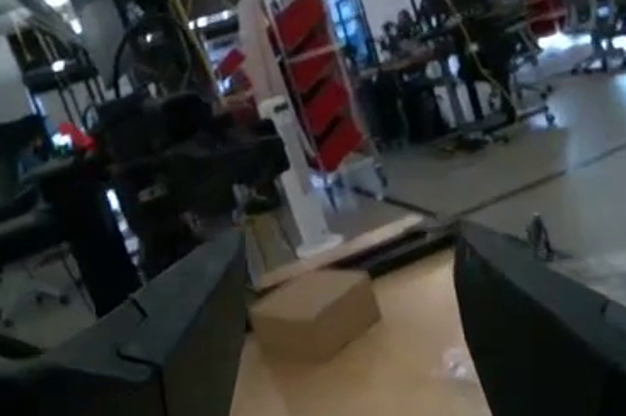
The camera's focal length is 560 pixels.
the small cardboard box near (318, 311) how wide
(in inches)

Around 5.5 inches.

